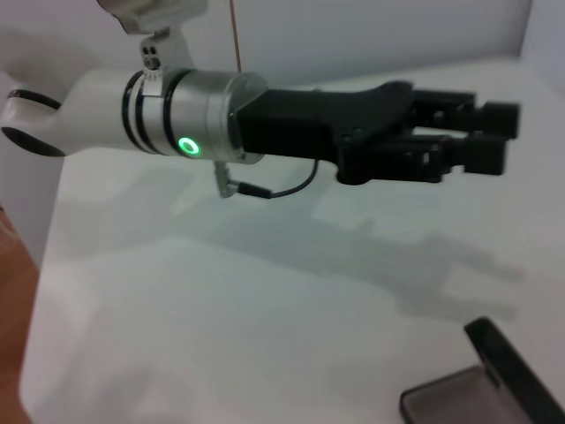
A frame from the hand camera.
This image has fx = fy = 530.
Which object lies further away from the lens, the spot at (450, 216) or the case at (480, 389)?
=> The spot at (450, 216).
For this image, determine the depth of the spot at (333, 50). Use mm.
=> 697mm.
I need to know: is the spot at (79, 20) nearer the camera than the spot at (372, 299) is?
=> No.
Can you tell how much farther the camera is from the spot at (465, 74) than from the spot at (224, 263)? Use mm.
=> 230mm.
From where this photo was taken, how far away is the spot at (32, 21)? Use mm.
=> 637mm.
